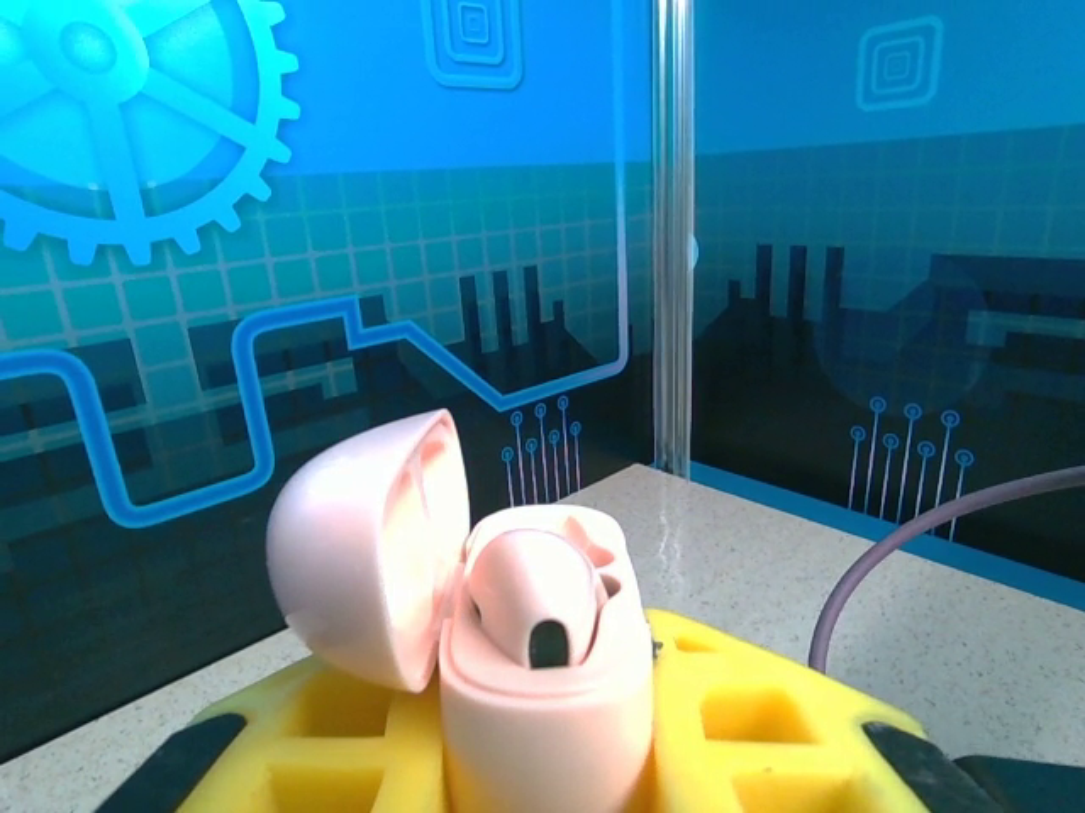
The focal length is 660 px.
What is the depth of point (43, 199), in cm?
44.6
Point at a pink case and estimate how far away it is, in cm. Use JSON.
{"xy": [375, 549], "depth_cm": 5.6}
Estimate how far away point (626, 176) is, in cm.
81.3
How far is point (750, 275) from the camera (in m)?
0.81
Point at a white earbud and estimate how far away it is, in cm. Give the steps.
Location: (536, 591)
Edge pixels: (467, 577), (595, 618)
Apparent size = sqrt((595 - 467)^2 + (618 - 577)^2) = 134 px
True size: about 1.3 cm
Distance = focal length * true size / apparent size = 660 * 1.3 / 134 = 6.4 cm
